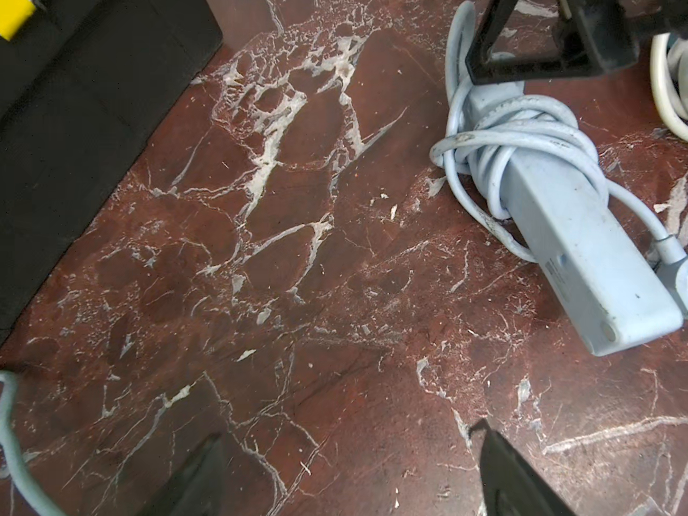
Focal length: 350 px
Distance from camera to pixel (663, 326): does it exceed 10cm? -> yes
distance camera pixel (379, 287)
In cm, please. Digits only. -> 25.3
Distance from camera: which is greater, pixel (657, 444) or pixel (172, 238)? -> pixel (172, 238)
